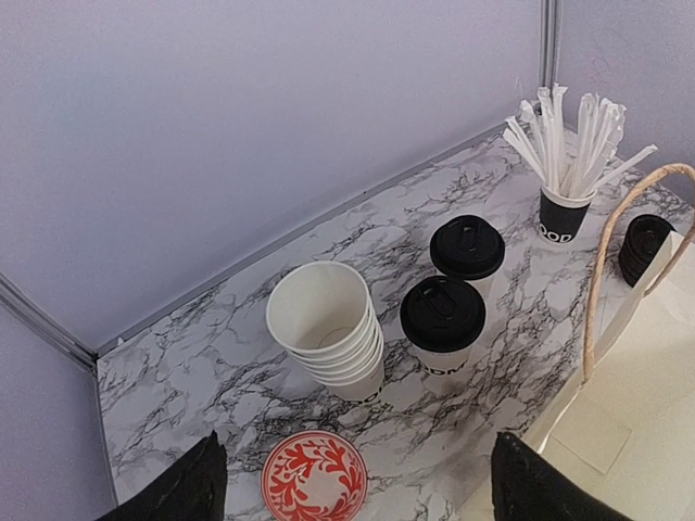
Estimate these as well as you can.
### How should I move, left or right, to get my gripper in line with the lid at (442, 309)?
Right, as far as I can tell.

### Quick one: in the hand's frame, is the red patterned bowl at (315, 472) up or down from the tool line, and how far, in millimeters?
The gripper should go 283 millimeters down.

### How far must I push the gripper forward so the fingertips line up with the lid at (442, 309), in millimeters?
248 millimeters from the fingertips.

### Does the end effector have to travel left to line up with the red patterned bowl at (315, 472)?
yes

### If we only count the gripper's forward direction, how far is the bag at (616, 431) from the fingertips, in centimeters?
15.8 centimeters or so.

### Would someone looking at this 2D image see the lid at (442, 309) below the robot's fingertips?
No.

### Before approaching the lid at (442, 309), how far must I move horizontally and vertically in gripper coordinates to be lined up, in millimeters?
Go 87 millimeters right and 101 millimeters down.

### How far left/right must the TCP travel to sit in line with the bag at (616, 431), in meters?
About 0.311 meters right, I think.

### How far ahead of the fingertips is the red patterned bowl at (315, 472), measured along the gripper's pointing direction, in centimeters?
About 18.1 centimeters, forward only.

